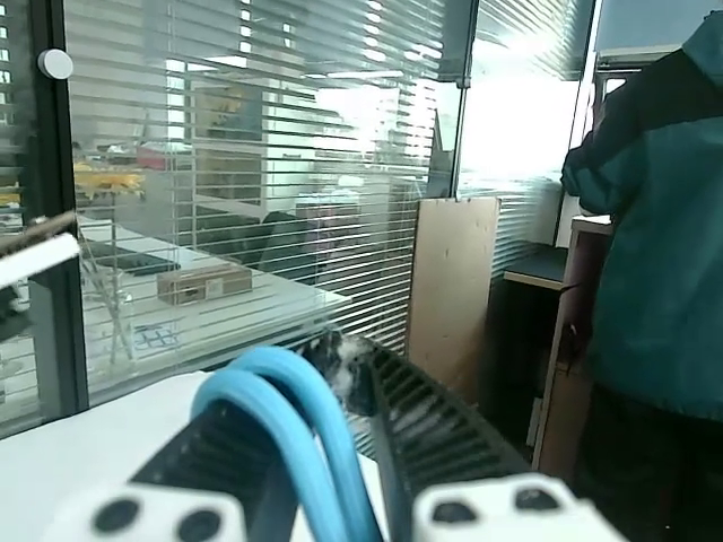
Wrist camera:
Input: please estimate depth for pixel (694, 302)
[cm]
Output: Roughly 78.2 centimeters from the viewpoint.
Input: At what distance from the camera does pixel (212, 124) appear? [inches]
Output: Approximately 32.1 inches.
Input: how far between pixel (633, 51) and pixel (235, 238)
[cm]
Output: Best guess: 160.3 centimeters.
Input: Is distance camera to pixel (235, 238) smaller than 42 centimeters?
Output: No
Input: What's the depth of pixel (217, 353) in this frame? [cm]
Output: About 90.7 centimeters.
